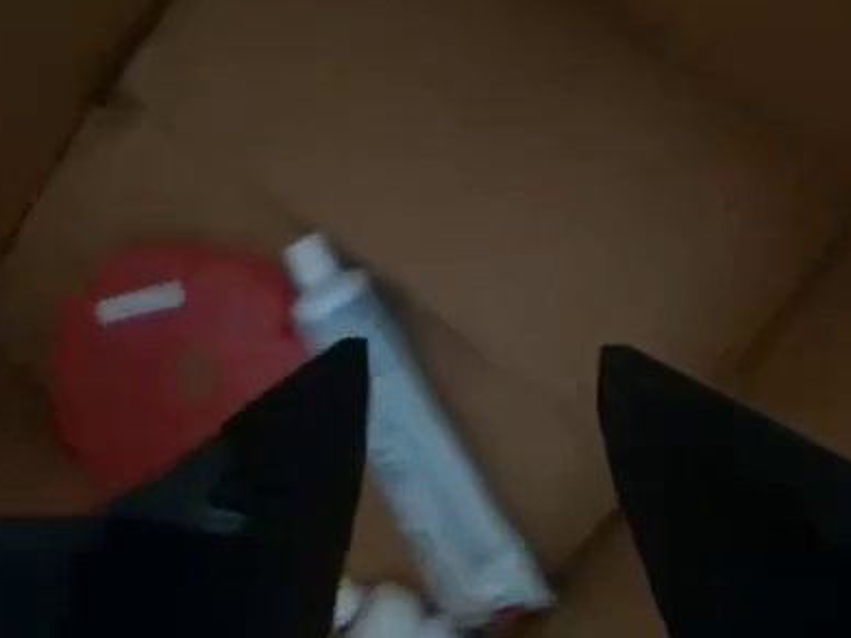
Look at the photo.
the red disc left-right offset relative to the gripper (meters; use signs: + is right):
-0.124
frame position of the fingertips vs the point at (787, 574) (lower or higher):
higher
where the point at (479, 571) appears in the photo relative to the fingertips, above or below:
below
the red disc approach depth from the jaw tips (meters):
0.171
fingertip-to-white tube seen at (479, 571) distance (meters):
0.239
